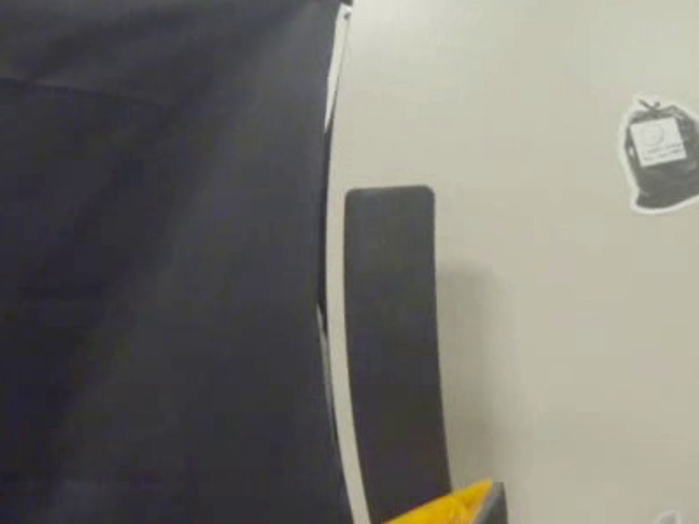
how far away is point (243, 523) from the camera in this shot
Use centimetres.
95.9cm.

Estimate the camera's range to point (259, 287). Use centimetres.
108.4cm.

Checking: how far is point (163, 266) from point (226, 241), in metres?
0.162m.

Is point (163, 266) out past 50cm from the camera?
Yes.

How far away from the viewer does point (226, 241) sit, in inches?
44.7in.

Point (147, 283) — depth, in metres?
1.167m.

